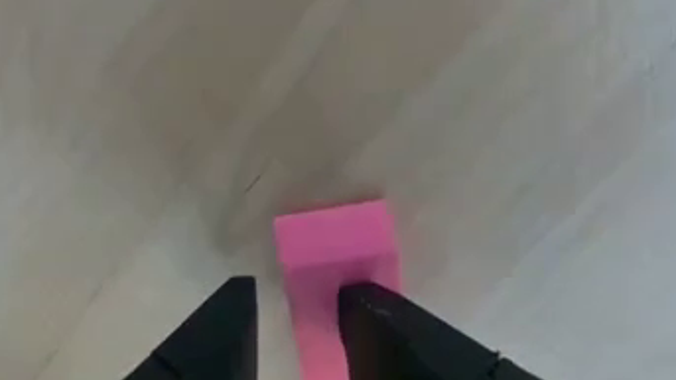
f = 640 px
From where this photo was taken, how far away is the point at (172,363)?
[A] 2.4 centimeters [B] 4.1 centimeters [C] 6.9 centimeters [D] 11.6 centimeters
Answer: C
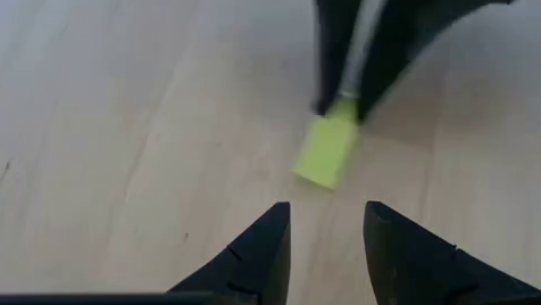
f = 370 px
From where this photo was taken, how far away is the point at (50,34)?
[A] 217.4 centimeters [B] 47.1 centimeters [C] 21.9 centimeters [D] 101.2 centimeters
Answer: C
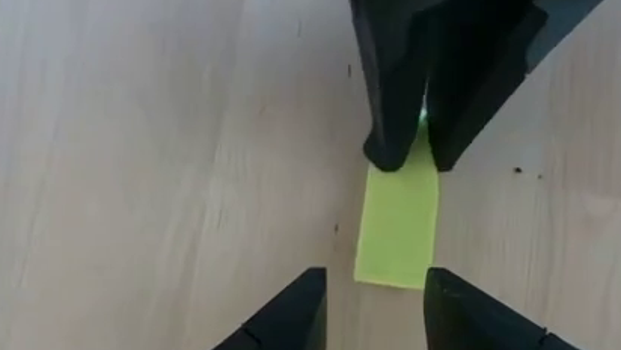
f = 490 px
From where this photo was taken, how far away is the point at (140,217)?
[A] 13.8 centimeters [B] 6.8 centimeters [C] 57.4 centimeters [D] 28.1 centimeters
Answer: A
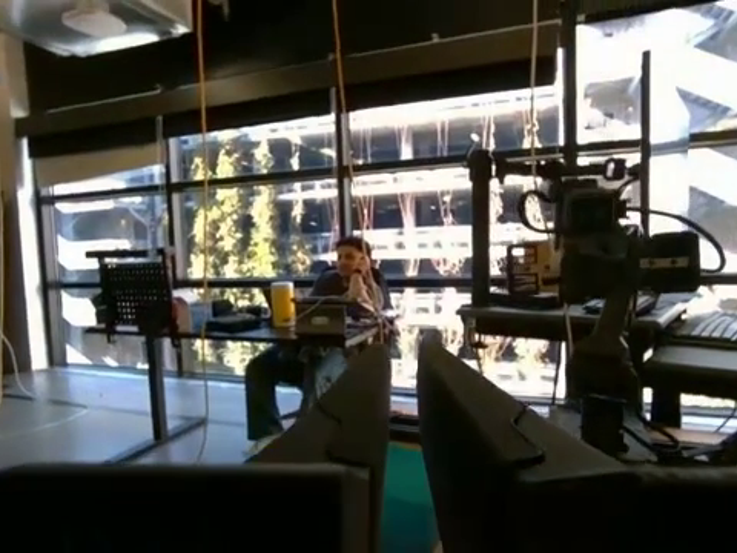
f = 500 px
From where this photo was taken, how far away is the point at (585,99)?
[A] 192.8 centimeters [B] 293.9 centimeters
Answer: B
